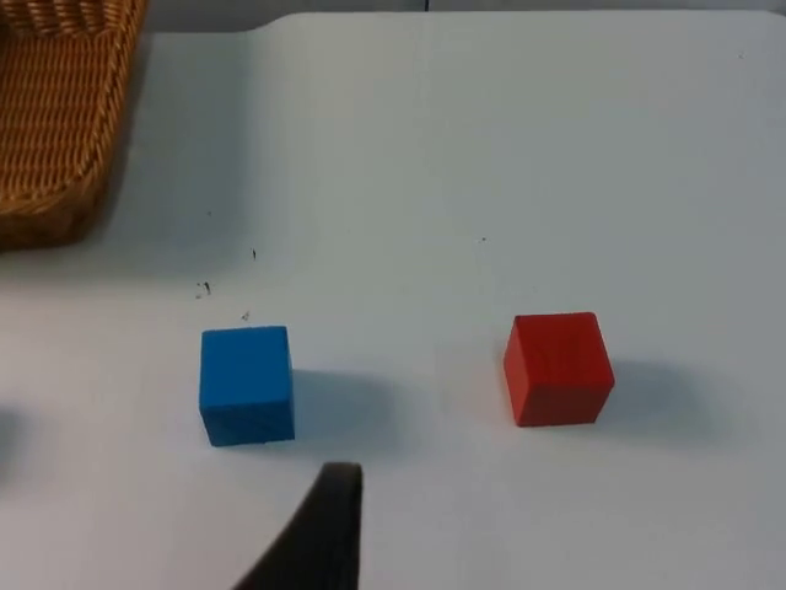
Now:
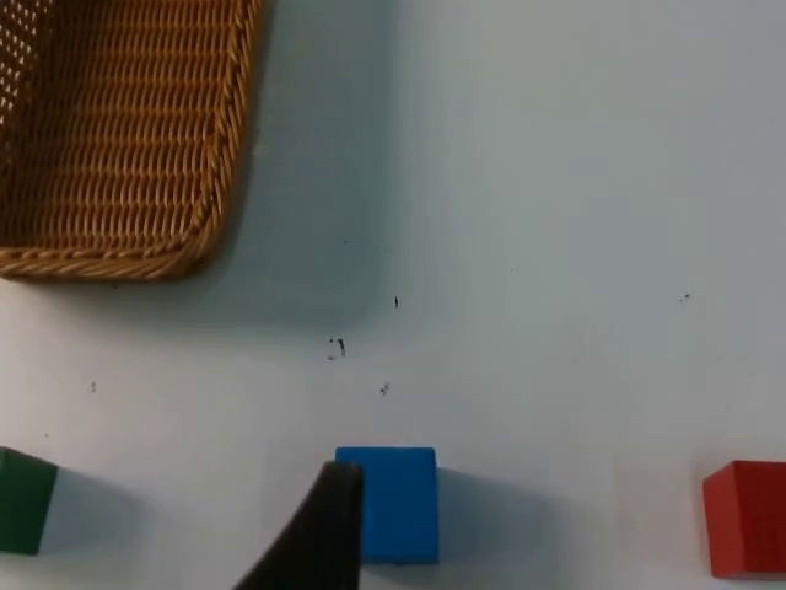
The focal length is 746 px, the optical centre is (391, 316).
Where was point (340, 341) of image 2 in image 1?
[206, 284]
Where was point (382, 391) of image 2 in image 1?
[243, 317]
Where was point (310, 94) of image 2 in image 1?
[177, 110]
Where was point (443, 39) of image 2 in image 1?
[289, 75]
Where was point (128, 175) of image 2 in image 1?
[13, 165]
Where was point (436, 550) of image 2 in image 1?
[289, 395]
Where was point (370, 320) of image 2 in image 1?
[232, 266]
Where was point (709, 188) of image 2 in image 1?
[497, 169]
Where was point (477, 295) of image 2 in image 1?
[322, 245]
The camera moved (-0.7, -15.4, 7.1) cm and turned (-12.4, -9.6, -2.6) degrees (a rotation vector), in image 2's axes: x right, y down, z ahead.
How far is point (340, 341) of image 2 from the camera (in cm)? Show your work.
In image 1: (206, 284)
Lens distortion: small
Corrected for the turn = (206, 284) rotated by (12.4, 9.6, 2.6) degrees = (336, 115)
Disparity in y = 115 - 341 = -226 px
Pixels from centre = 115 - 316 = -201 px
Depth = (focal length · move down - pixels from centre · move ahead) / disparity = (746 · (-15.4) - (-201) · 7.1) / (-226) = (-11488.4 - (-1427.1)) / (-226) = -10061.3 / (-226) = 44.5 cm
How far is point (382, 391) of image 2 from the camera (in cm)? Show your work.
In image 1: (243, 317)
Lens distortion: small
Corrected for the turn = (243, 317) rotated by (12.4, 9.6, 2.6) degrees = (372, 150)
Disparity in y = 150 - 391 = -241 px
Pixels from centre = 150 - 316 = -166 px
Depth = (focal length · move down - pixels from centre · move ahead) / disparity = (746 · (-15.4) - (-166) · 7.1) / (-241) = (-11488.4 - (-1178.6)) / (-241) = -10309.8 / (-241) = 42.8 cm
